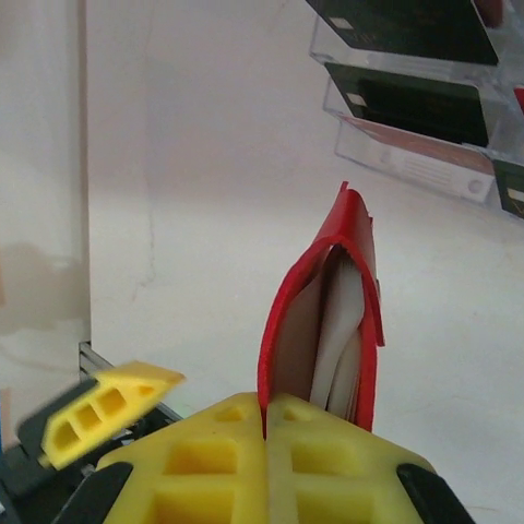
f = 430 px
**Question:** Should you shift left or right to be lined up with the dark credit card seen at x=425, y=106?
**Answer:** right

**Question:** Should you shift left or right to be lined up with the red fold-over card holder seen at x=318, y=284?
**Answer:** right

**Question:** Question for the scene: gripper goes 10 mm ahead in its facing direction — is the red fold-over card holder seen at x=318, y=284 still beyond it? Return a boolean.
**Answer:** true

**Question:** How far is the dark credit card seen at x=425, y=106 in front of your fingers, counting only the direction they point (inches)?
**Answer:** 5.9 in

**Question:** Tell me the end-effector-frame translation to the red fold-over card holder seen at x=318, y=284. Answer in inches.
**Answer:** right 0.5 in; up 0.8 in; forward 0.9 in

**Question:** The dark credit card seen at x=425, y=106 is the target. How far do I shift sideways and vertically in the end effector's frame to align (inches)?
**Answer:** right 3.0 in; up 1.8 in

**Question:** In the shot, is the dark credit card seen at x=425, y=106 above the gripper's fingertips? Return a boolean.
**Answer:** true

